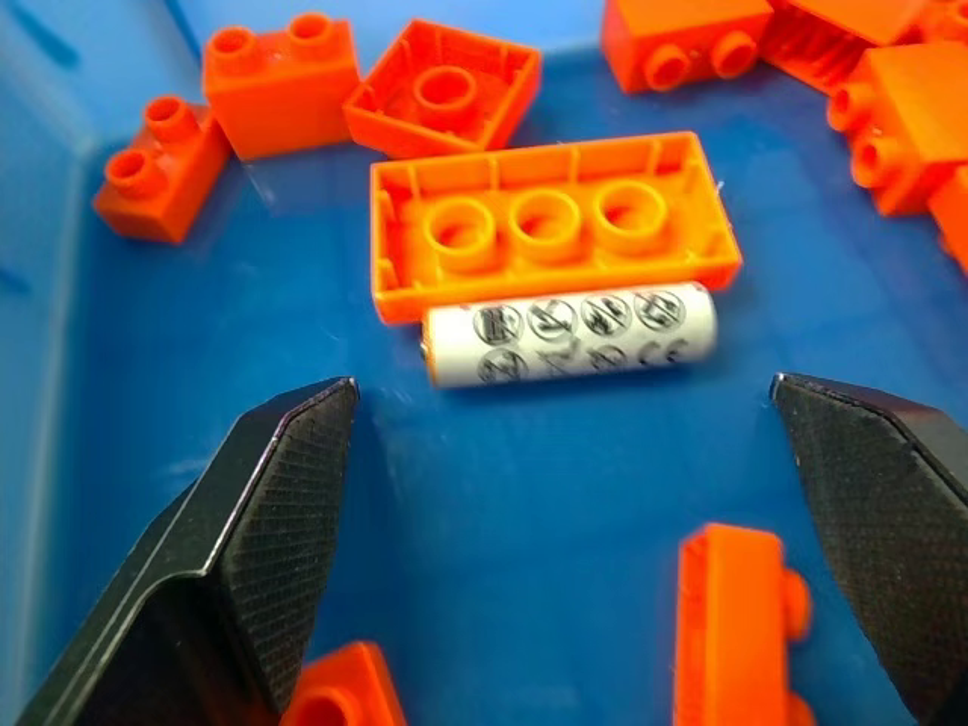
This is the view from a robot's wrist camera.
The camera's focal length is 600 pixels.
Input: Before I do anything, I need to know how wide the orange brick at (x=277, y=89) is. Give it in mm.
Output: 32mm
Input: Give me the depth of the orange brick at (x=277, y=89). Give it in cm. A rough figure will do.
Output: 12cm
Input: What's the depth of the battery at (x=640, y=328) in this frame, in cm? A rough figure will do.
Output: 10cm
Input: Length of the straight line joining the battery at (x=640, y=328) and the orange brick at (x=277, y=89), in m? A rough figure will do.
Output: 0.09m
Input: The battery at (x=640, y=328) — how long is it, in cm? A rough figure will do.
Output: 5cm
